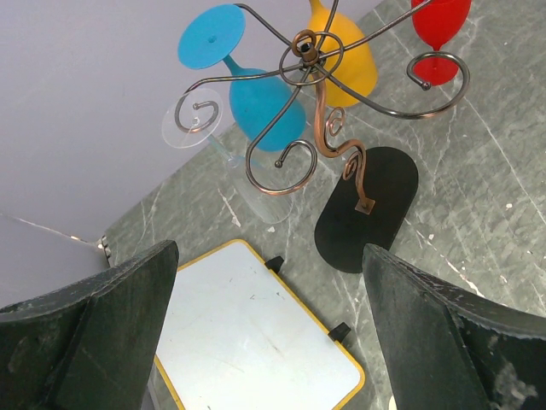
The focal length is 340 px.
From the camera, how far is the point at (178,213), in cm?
approx. 69.7cm
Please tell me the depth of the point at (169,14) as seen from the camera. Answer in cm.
approx. 52.2cm
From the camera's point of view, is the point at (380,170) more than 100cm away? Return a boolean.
false
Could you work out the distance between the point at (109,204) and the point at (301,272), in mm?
approx. 449mm
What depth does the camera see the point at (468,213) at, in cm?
approx. 48.3cm
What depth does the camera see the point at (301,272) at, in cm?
approx. 54.6cm
